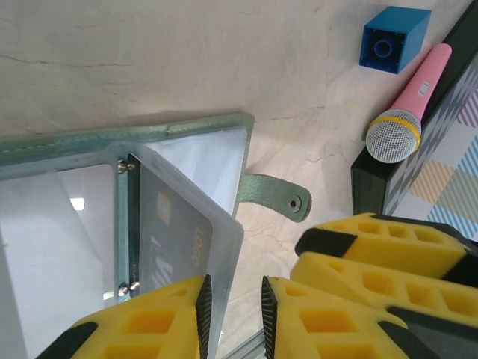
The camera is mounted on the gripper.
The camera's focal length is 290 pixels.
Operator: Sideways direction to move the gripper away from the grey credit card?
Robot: right
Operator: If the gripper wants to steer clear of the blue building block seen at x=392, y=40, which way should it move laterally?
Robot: left
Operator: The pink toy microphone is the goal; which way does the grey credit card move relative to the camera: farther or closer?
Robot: farther
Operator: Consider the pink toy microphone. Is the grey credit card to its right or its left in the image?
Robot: left
